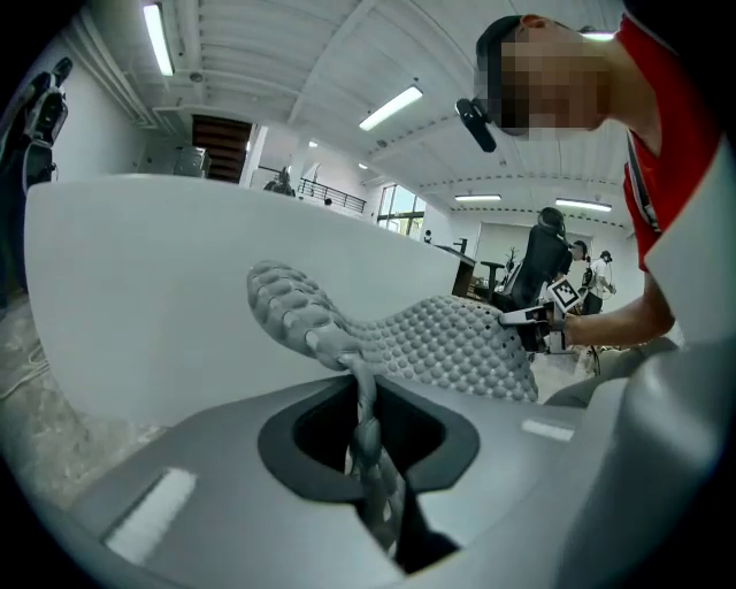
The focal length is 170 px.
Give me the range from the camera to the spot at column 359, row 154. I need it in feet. 11.2
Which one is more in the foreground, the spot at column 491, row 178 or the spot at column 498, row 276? spot at column 491, row 178
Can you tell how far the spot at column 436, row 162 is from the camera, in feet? 10.7
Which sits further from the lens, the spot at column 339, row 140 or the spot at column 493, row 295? spot at column 339, row 140
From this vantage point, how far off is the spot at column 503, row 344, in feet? 1.0
